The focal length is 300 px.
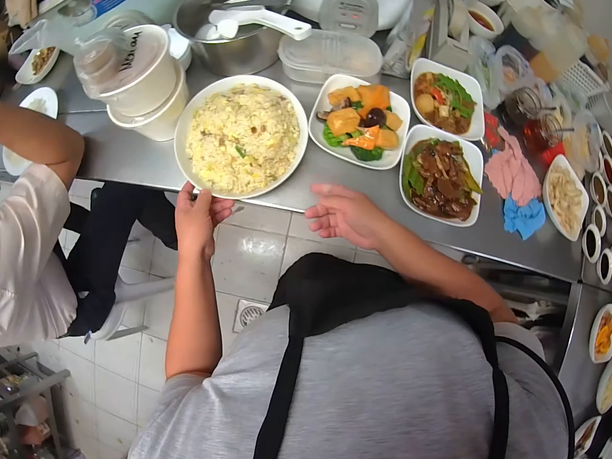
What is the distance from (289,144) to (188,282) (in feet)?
0.800

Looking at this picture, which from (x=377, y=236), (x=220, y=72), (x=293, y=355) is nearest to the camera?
(x=293, y=355)

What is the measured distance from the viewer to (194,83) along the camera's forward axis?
477mm

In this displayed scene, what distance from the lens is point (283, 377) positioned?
0.648 feet

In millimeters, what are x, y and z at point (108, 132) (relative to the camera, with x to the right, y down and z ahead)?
(-377, -198, 463)

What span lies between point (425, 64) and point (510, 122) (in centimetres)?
22.2

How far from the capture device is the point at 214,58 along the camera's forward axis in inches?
17.57

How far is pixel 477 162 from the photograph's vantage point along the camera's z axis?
0.437m

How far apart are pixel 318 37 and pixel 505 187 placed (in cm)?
42.8

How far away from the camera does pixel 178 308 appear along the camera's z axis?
1.173ft

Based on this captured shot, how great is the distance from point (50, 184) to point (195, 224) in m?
0.293

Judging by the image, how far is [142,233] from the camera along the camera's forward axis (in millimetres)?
1283

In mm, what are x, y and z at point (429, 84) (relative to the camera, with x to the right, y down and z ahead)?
(231, -263, 462)

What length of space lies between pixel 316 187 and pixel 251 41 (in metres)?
0.276

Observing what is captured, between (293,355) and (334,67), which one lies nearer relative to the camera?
(293,355)

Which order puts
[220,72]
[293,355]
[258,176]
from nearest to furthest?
1. [293,355]
2. [258,176]
3. [220,72]

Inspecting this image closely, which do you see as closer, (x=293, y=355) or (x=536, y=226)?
(x=293, y=355)

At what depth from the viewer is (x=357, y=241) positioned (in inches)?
16.37

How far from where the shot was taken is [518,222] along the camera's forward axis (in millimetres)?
464

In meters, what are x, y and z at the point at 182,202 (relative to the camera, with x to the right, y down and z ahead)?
(-0.174, -0.040, 0.394)

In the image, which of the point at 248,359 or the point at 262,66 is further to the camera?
the point at 262,66

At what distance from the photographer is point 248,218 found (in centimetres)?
127.6

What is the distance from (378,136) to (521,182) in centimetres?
31.4
